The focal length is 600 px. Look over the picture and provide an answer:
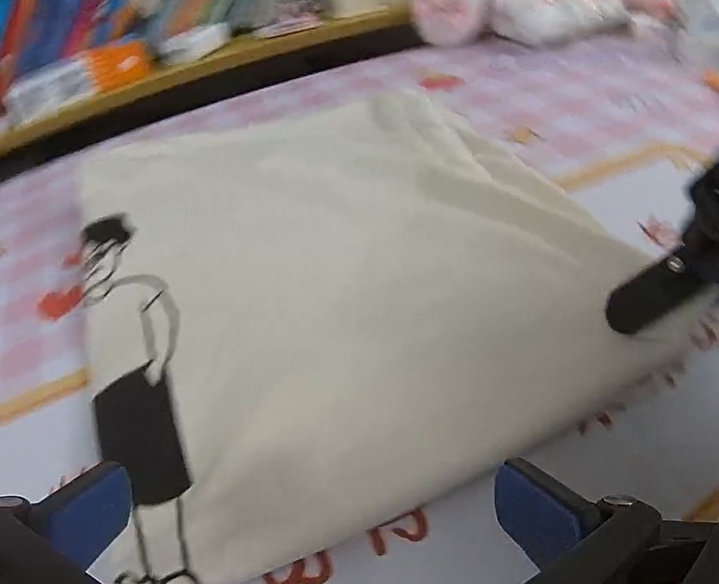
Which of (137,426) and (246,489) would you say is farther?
(137,426)

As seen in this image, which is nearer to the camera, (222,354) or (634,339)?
(634,339)

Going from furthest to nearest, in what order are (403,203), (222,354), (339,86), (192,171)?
(339,86), (192,171), (403,203), (222,354)

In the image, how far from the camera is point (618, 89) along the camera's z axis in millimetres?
447

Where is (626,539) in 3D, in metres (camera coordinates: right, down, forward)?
(0.041, 0.036, 0.077)

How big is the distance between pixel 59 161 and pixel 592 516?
1.814 ft

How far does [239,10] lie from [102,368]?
47.4cm

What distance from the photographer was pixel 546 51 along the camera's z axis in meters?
0.536

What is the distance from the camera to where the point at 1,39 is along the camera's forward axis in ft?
1.604

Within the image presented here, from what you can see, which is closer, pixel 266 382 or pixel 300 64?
pixel 266 382

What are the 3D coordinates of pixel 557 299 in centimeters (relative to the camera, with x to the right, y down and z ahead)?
(8.0, 0.2, 23.1)

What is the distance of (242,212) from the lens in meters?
0.316

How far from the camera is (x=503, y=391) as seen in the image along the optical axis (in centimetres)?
20.9

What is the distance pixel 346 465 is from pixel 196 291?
0.395 feet

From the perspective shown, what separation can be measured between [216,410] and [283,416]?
0.027 m

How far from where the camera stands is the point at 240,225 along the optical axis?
306 mm

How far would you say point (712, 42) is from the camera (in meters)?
0.469

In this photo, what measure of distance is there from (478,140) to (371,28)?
300mm

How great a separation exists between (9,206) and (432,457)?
43.1 cm

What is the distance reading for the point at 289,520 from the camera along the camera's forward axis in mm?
182

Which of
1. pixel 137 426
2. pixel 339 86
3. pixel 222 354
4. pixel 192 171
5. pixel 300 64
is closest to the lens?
pixel 137 426

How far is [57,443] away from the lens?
0.229m

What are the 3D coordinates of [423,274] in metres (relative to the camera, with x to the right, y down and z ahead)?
(0.028, -0.008, 0.260)
